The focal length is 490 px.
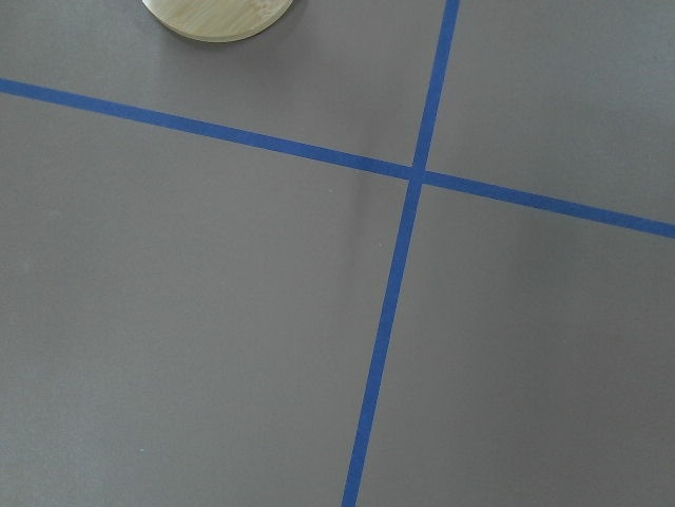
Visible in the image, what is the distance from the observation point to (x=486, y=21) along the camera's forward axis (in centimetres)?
36.0

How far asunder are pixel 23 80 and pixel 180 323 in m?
0.209

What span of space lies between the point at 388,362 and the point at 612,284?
6.78 inches

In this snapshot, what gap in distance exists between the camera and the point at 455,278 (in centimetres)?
35.4

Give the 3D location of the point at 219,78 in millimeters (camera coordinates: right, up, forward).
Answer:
(-85, 129, 355)

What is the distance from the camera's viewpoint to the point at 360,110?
356mm

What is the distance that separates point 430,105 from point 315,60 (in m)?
0.090

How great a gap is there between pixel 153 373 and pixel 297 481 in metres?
0.128

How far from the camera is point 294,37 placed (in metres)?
0.357

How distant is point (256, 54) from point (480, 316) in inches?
9.81

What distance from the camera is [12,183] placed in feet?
1.150

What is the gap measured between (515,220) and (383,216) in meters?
0.096

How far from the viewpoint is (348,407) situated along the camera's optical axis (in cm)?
35.0

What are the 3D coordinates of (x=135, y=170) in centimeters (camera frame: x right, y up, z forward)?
(-14.5, 6.2, 35.2)

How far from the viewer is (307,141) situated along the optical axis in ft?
1.165

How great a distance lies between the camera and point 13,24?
13.93 inches

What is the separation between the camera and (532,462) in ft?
1.152

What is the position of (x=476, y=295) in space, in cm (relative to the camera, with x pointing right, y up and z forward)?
(10.0, -2.8, 35.4)
